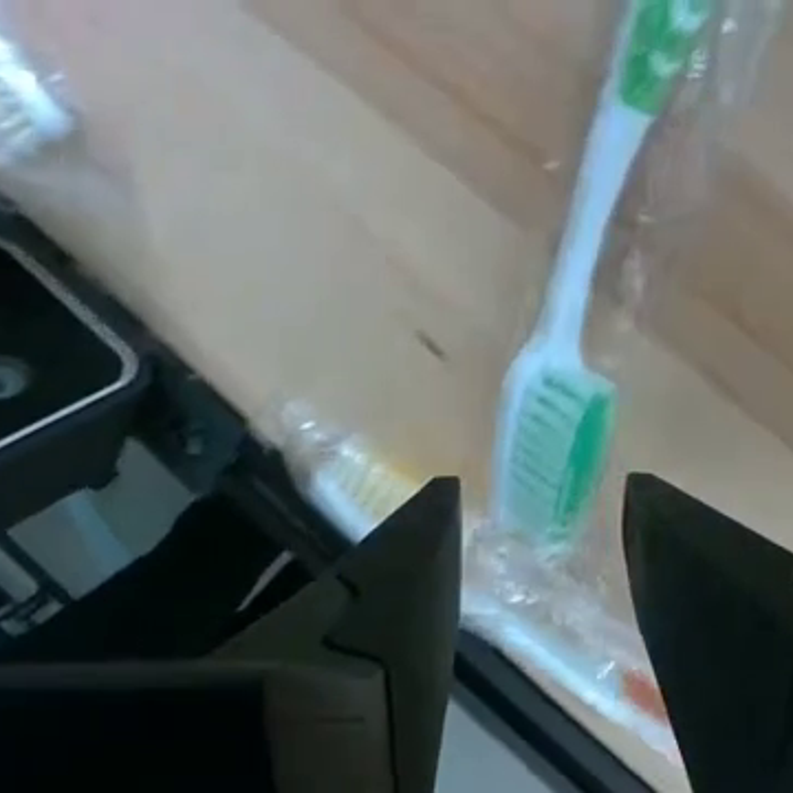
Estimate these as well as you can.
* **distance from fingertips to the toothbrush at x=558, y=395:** 0.7 inches
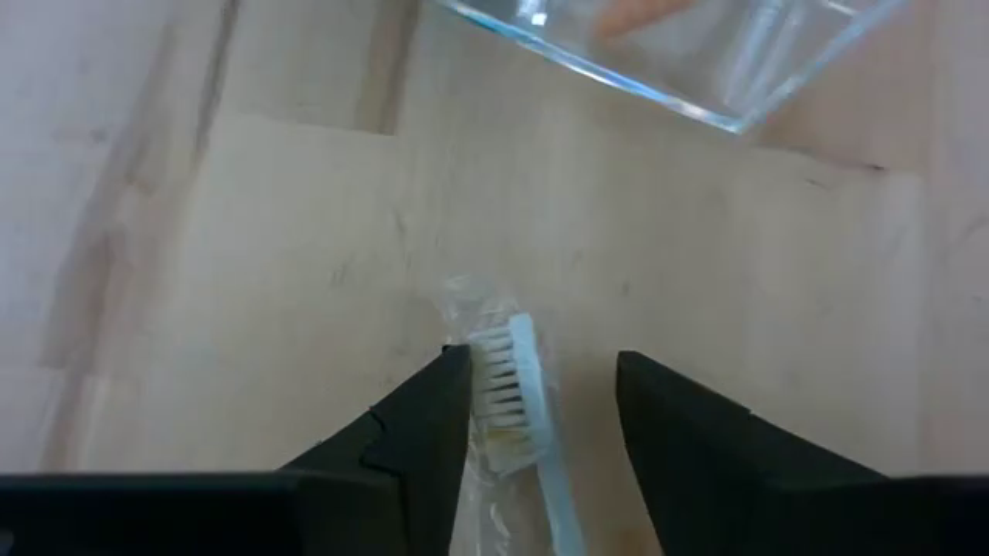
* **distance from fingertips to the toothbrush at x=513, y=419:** 0.5 inches
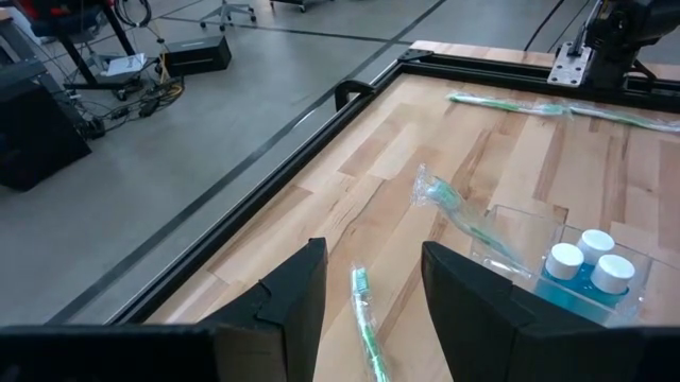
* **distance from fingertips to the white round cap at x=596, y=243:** 9.8 inches
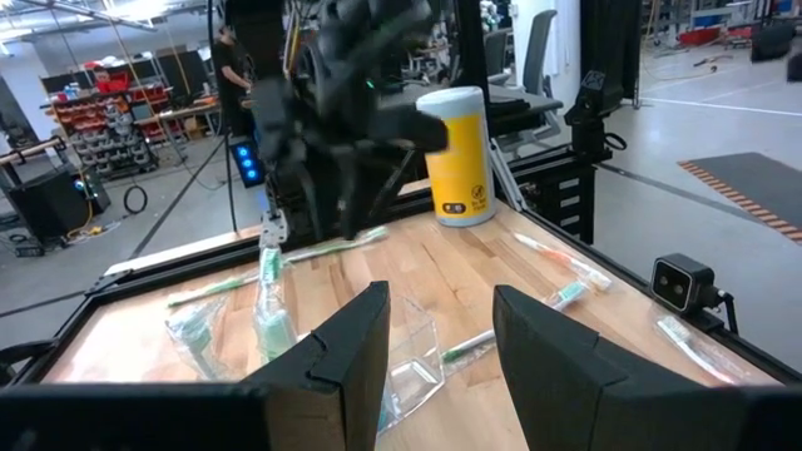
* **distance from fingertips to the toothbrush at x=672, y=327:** 15.1 inches
